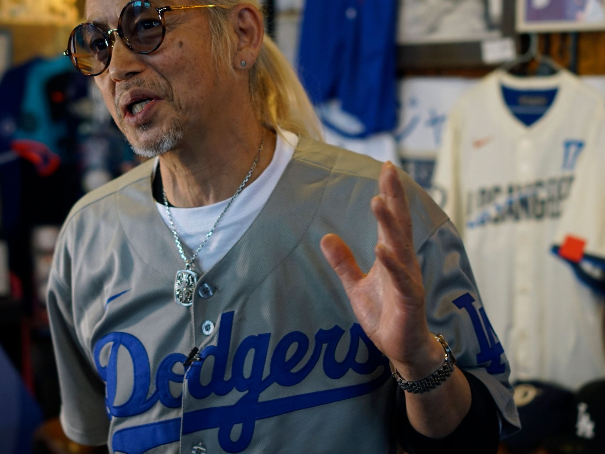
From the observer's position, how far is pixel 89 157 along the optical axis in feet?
12.3

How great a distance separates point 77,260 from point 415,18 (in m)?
1.92

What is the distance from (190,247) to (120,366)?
210mm

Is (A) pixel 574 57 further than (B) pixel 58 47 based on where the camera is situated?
No

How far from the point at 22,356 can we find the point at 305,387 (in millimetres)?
2603

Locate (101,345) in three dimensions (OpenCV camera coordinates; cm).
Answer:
(-31, 18, 146)

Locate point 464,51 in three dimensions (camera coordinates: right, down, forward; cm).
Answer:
(52, -56, 300)

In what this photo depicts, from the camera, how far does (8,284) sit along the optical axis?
3634 millimetres

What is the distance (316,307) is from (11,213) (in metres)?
2.56

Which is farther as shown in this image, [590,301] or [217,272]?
[590,301]

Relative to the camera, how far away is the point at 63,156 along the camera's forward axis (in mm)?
3711

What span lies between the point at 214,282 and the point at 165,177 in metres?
0.23

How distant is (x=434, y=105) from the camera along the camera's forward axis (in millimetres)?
3142

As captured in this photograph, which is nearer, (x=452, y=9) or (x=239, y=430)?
(x=239, y=430)

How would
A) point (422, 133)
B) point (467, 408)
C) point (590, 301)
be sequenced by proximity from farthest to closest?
point (422, 133) > point (590, 301) > point (467, 408)

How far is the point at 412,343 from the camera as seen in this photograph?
111cm

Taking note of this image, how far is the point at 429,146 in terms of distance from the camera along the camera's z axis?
317cm

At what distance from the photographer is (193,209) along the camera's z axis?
1424mm

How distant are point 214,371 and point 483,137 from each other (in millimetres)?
1782

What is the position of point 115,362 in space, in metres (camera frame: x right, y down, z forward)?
(-0.29, 0.21, 1.43)

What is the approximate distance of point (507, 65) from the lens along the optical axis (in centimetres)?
287

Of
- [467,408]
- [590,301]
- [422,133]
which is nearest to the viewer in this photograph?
[467,408]

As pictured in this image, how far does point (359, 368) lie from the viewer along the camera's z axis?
133 cm
